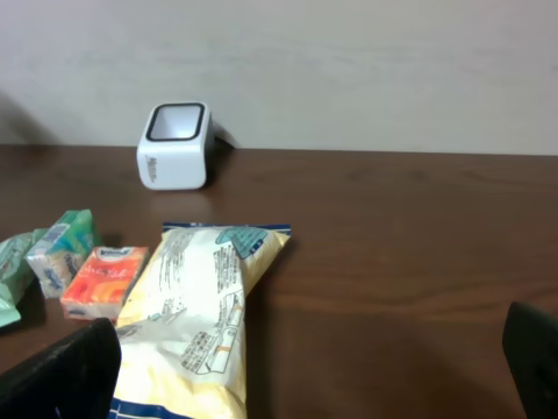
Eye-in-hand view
Prompt: What's the 3D distance point (235,176) to point (349,276), in centimeters? Number only.
Response: 25.8

Prompt: which one closer to camera, point (448,25) or point (231,144)?
Response: point (448,25)

Prompt: Quick one: depth of point (235,176), in centimeters? Number only.
Response: 54.8

Prompt: Guess how far point (349,276) is from the lens. Give it in centimeters. Number only.
Response: 35.4

